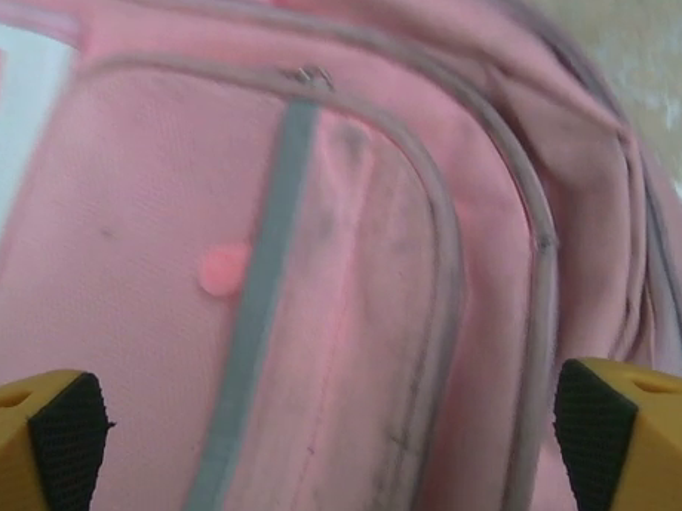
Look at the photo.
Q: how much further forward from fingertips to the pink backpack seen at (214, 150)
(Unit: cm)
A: ~8.6 centimetres
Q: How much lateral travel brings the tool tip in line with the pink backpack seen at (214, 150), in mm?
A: 34 millimetres left
